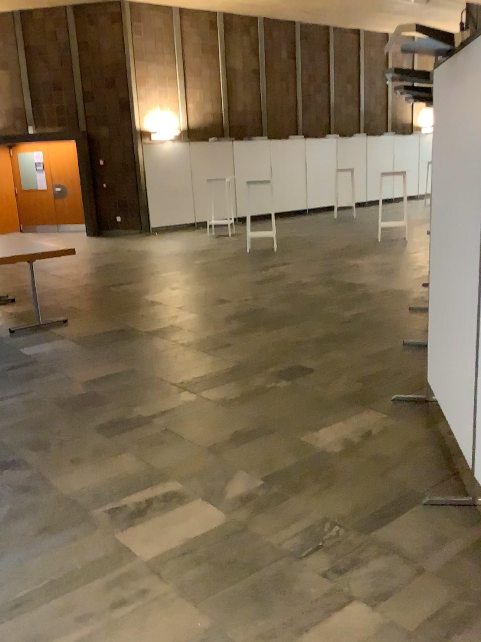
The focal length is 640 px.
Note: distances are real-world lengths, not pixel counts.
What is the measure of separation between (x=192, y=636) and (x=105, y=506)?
0.96 m

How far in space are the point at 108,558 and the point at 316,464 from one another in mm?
1155

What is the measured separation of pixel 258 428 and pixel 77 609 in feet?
5.32

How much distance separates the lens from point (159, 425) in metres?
3.81

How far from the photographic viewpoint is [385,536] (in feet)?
8.50

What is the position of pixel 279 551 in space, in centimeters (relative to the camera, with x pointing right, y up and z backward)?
(16, -92, -254)

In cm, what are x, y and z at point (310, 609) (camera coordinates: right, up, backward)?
(24, -100, -221)

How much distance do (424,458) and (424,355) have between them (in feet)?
4.93

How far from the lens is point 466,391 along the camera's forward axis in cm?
293

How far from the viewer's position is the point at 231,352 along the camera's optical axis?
16.3 ft

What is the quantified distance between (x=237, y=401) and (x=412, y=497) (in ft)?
4.82

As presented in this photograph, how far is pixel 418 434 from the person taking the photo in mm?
3527

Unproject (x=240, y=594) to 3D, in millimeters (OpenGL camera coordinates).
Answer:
(1, -982, -2309)

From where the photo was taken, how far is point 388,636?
206cm

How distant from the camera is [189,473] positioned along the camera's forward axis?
10.6ft

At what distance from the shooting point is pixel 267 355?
4.85 metres

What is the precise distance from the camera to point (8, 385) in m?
4.67

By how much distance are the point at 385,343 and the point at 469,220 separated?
6.74 feet
